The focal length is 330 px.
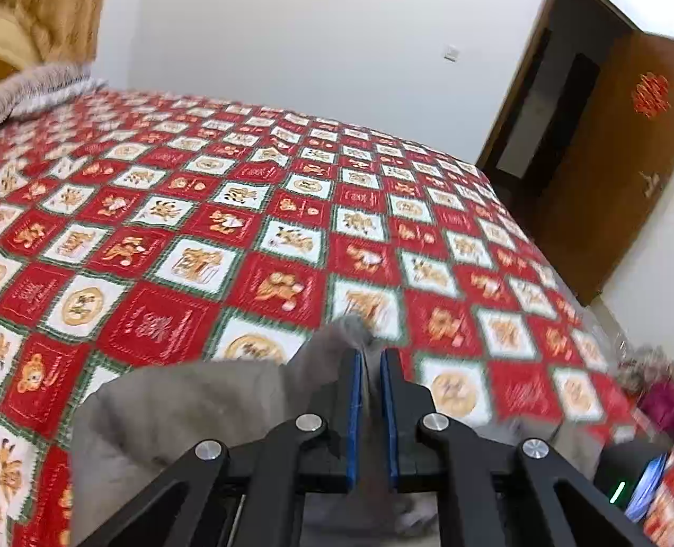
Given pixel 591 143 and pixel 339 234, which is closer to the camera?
pixel 339 234

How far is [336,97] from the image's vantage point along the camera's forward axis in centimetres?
164.4

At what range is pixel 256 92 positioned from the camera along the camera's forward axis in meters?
1.616

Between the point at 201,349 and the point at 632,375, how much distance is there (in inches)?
67.33

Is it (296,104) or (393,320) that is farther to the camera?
(296,104)

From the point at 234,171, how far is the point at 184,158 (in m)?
0.108

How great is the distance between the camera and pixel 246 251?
1.188 feet

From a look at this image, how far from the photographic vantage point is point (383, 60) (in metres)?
1.503

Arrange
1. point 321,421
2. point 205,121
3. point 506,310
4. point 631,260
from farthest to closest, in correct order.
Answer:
point 631,260
point 205,121
point 506,310
point 321,421

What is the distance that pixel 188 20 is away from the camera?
1312 mm

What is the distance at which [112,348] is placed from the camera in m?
0.219

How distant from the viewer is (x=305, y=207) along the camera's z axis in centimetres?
48.5

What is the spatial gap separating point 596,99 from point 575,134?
0.353m

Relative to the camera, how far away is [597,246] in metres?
1.582

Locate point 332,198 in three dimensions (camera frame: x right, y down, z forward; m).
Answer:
(-0.008, -0.124, 0.527)

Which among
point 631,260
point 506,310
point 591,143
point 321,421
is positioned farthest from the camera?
point 591,143

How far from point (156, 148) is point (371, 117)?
1457mm

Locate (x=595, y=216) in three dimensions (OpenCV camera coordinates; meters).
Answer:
(1.688, -0.382, 1.613)

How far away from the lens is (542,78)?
101.58 inches

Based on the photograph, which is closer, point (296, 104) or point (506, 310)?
point (506, 310)

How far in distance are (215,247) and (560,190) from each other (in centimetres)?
254.3

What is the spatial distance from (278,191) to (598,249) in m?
2.050

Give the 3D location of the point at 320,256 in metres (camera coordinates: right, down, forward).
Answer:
(-0.020, -0.020, 0.392)
